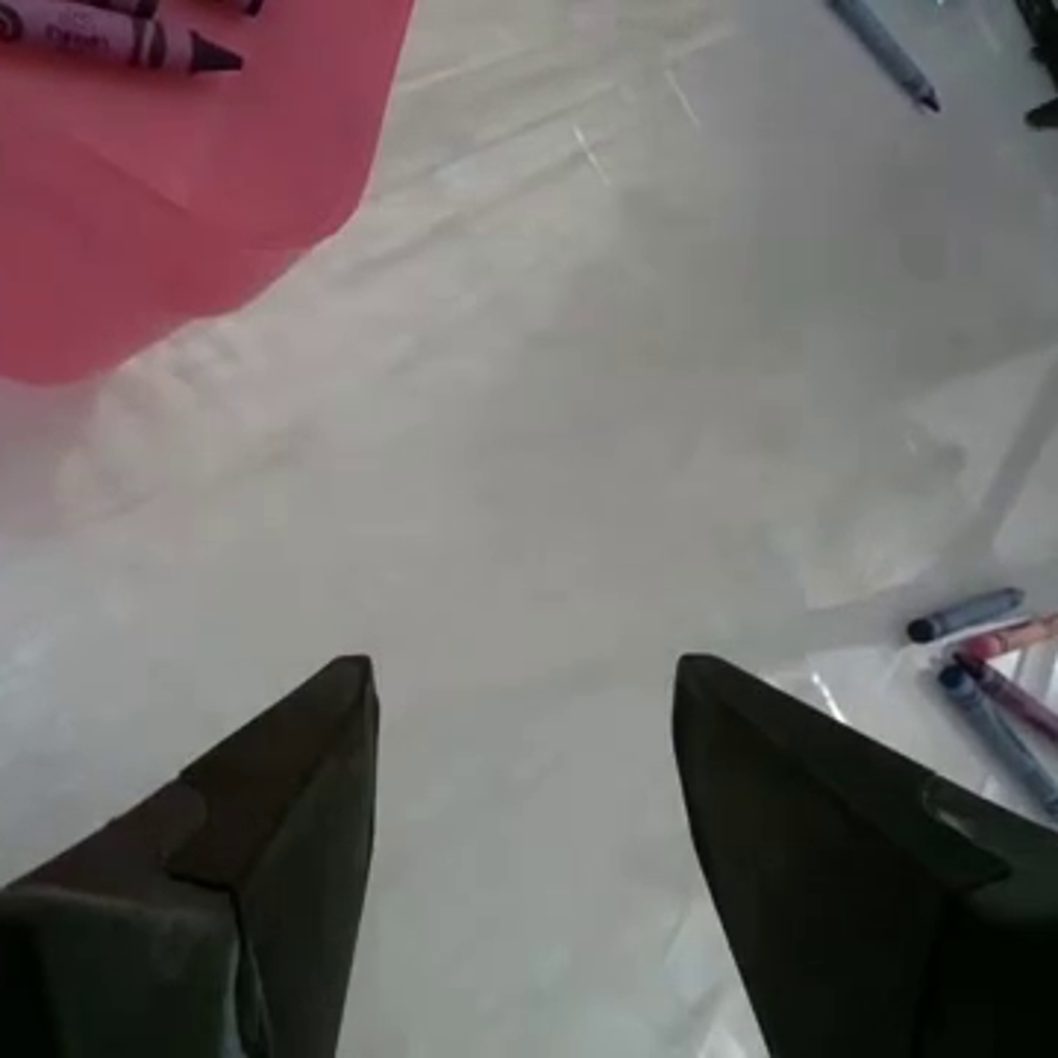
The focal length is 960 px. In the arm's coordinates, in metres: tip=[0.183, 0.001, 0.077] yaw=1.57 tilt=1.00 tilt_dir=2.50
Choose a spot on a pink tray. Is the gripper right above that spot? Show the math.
Pink tray: at (39, 204)
Going straight down, the gripper lands at: (205, 774)
Error right in the picture ≈ -0.055 m
Error up in the picture ≈ 0.057 m
Picture right, in the arm's axes = (cos(yaw), sin(yaw)) = (cos(1.57), sin(1.57)) = (0.001, 1.000)
Picture up, in the arm's axes = (-sin(yaw), cos(yaw)) = (-1.000, 0.001)
Move = error right × picture right + error up × picture up = -0.055 × (0.001, 1.000) + 0.057 × (-1.000, 0.001) = (-0.057, -0.055) m
New position = tip + move = (0.183, 0.001) + (-0.057, -0.055) = (0.126, -0.054) m
Distance to move = √((-0.057)² + (-0.055)²) = 0.079 m
Lined up (within 0.02 m)? 0.079 ≥ 0.02, so no
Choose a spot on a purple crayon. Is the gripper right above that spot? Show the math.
Purple crayon: at (1000, 689)
Going straight down, the gripper lands at: (205, 774)
Error right in the picture ≈ 0.330 m
Error up in the picture ≈ 0.061 m
Picture right, in the arm's axes = (cos(yaw), sin(yaw)) = (cos(1.57), sin(1.57)) = (0.001, 1.000)
Picture up, in the arm's axes = (-sin(yaw), cos(yaw)) = (-1.000, 0.001)
Move = error right × picture right + error up × picture up = 0.330 × (0.001, 1.000) + 0.061 × (-1.000, 0.001) = (-0.061, 0.330) m
New position = tip + move = (0.183, 0.001) + (-0.061, 0.330) = (0.122, 0.331) m
Distance to move = √((-0.061)² + 0.330²) = 0.336 m
Lined up (within 0.02 m)? 0.336 ≥ 0.02, so no
